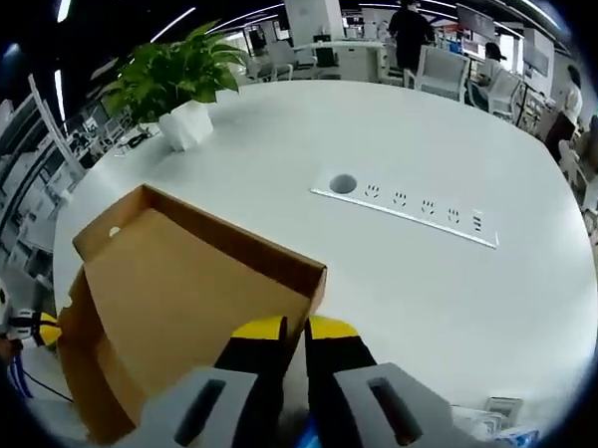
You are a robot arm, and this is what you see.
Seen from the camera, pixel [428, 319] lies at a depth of 17.2 cm.
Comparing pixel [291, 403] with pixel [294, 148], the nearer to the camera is pixel [291, 403].
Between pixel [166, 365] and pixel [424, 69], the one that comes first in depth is pixel [166, 365].
